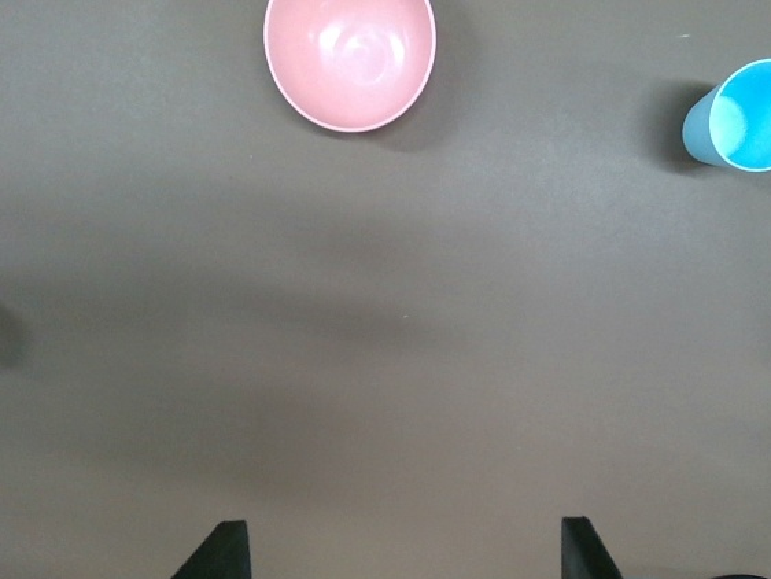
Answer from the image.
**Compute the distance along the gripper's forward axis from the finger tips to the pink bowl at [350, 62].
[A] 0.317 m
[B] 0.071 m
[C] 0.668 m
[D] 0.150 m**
[A] 0.317 m

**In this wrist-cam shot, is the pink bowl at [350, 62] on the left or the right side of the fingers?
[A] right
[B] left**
[B] left

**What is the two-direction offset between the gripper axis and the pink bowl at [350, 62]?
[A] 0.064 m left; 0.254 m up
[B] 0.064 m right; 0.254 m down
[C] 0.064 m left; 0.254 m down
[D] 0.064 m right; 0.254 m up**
[A] 0.064 m left; 0.254 m up

